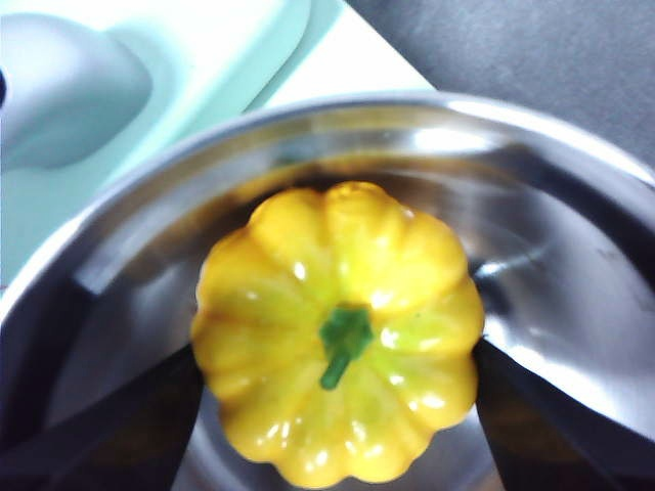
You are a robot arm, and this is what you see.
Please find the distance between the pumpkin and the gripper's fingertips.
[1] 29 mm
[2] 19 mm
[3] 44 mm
1
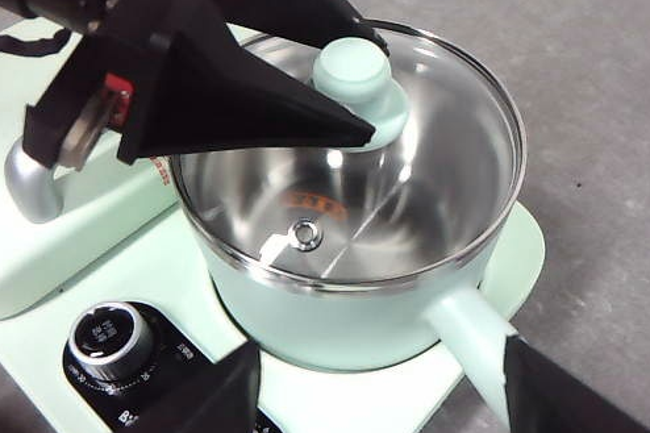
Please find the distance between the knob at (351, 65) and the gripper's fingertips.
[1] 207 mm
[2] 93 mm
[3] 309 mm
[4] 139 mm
4
